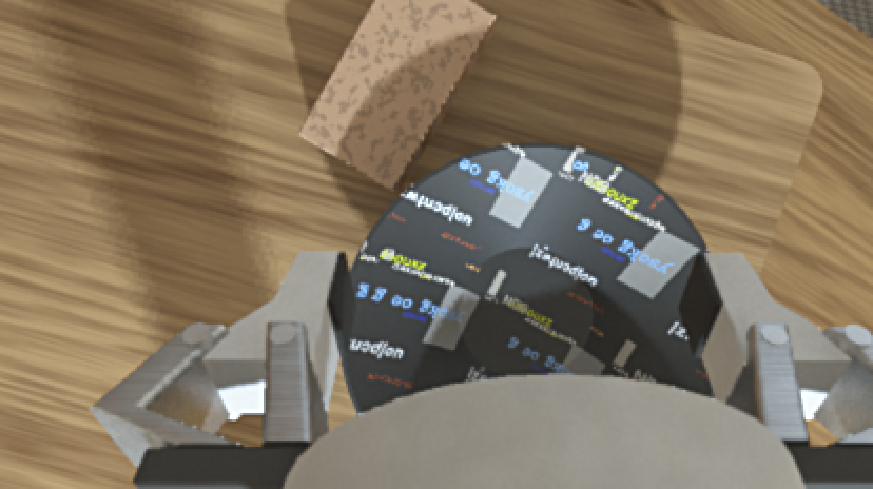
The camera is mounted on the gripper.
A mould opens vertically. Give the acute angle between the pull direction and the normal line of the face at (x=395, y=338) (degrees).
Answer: Approx. 44 deg.
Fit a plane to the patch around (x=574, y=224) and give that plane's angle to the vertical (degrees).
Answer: Approx. 46 deg.
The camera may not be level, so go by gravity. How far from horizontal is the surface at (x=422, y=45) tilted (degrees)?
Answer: Approx. 0 deg.
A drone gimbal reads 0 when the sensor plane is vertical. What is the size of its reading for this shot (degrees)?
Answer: Approx. 82 deg.
